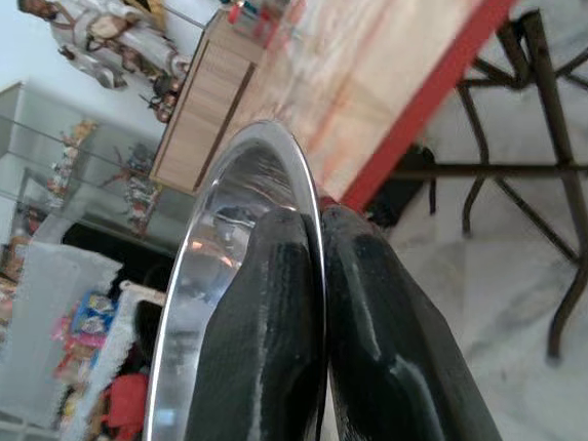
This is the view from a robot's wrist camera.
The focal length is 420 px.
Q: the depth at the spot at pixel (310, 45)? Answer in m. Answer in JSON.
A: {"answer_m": 0.563}
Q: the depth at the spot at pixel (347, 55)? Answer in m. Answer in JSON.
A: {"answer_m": 0.381}
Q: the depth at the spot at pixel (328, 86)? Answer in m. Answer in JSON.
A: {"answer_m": 0.399}
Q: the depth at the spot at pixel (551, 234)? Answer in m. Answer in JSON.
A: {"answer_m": 0.839}
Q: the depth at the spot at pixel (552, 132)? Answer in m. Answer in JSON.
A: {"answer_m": 0.609}
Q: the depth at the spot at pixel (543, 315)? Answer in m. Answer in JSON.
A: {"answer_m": 0.919}
